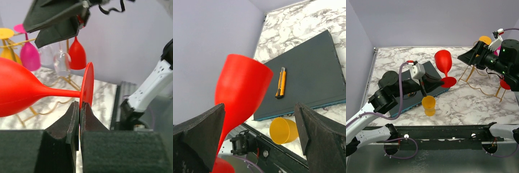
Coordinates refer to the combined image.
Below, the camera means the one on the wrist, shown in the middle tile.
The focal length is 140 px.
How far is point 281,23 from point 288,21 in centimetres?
5.0

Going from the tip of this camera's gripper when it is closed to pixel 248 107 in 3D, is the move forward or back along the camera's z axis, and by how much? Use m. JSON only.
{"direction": "forward", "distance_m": 0.059}

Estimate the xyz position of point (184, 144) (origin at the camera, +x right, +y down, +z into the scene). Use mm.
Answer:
(-40, 31, 76)

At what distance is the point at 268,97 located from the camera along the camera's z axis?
2.230 feet

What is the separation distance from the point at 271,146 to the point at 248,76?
1.803ft

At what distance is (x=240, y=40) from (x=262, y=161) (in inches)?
27.41

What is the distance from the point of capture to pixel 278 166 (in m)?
0.605

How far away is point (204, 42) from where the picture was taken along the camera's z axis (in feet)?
2.482

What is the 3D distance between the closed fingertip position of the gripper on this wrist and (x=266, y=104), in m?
0.537

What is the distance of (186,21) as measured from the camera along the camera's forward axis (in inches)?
26.96

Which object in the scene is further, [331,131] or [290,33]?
[290,33]

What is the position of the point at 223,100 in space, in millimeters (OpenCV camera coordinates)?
(-51, 20, 203)

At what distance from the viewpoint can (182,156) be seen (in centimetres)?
7.5

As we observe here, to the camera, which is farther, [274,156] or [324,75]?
[274,156]

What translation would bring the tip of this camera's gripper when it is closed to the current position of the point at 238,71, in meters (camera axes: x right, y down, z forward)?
(-0.030, -0.041, 0.051)

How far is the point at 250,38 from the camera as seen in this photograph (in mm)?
942

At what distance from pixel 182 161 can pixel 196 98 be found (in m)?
0.766

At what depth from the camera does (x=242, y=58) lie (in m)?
0.201

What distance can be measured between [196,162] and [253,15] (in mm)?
979

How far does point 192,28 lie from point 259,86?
66.1 cm

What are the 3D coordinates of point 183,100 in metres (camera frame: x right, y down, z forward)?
(-0.390, 0.071, 0.736)

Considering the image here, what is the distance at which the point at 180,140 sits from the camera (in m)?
0.073

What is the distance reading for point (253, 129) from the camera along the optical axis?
76.5 centimetres

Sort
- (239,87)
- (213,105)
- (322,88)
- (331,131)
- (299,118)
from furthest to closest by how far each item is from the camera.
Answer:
1. (213,105)
2. (322,88)
3. (239,87)
4. (299,118)
5. (331,131)

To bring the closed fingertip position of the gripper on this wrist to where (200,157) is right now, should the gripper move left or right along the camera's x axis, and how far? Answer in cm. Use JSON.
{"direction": "left", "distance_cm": 4.0}

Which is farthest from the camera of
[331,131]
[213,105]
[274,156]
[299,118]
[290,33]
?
[213,105]
